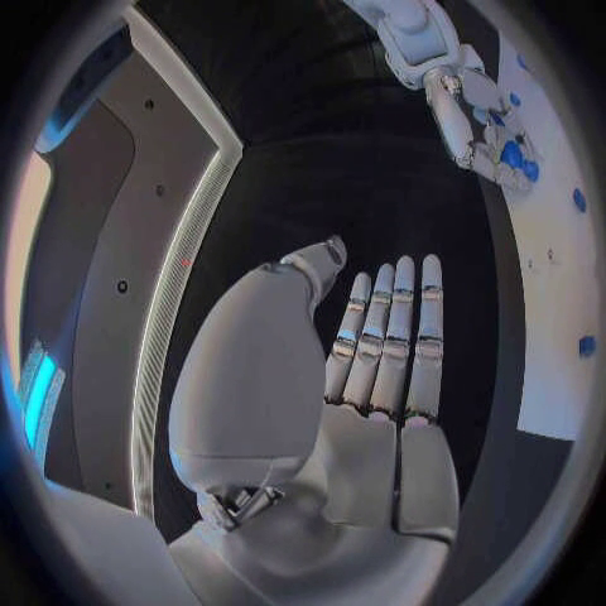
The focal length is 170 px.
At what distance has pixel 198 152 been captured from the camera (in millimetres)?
1057

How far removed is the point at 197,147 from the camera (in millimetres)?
1030

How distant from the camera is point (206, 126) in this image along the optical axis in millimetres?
1003
